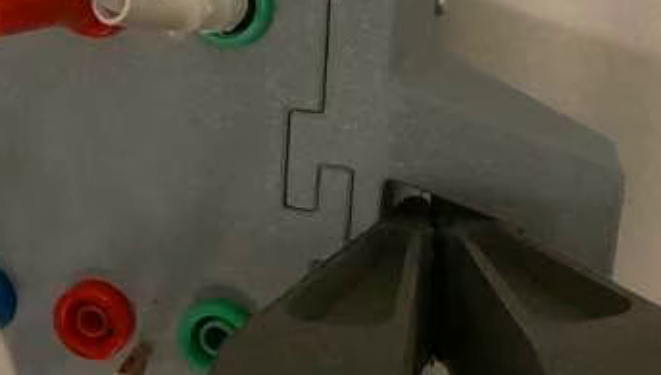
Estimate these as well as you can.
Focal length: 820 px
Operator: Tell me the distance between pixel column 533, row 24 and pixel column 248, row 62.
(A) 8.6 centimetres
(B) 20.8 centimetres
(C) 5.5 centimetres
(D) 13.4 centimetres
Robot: C
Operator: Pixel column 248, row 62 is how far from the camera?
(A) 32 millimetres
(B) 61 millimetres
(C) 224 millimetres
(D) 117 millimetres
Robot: D
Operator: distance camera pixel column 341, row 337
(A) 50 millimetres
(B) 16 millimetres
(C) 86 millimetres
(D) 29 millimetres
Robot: C
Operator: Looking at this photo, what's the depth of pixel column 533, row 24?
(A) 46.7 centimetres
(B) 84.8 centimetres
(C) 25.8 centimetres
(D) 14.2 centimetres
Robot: D
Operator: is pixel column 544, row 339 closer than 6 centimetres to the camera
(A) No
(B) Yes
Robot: A
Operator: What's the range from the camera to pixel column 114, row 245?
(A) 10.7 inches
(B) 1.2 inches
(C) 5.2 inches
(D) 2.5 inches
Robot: C
